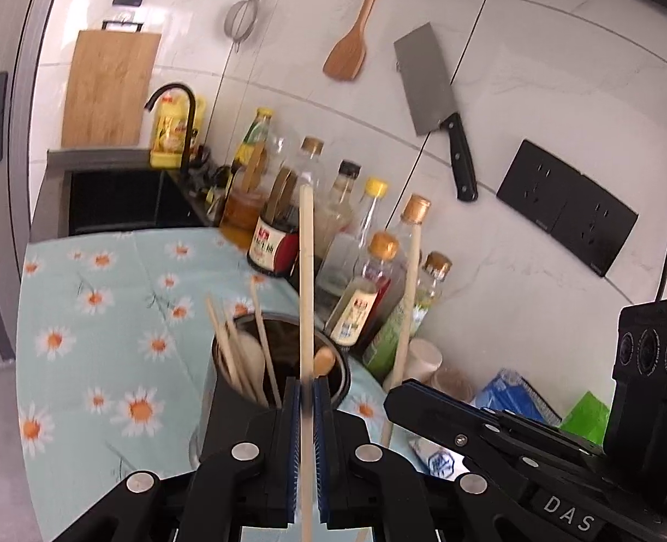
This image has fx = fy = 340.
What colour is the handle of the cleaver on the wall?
Black
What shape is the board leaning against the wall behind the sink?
The board is rectangular.
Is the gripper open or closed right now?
Closed, around a stick
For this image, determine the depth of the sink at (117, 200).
Looks like 34.1 inches.
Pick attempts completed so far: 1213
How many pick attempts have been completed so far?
So far, 1213 pick attempts have been completed.
